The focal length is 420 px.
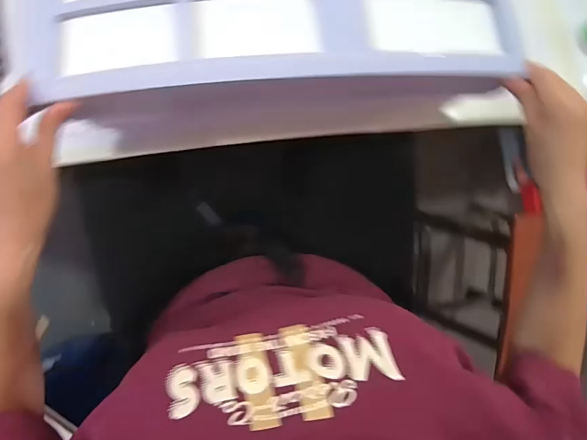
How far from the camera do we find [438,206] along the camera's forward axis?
1220mm

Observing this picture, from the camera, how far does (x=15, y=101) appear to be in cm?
25.7

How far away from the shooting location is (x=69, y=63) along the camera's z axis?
28.5cm

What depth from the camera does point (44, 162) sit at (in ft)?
0.871

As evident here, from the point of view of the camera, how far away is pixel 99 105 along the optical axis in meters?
0.389

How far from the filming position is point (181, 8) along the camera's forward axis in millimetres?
286
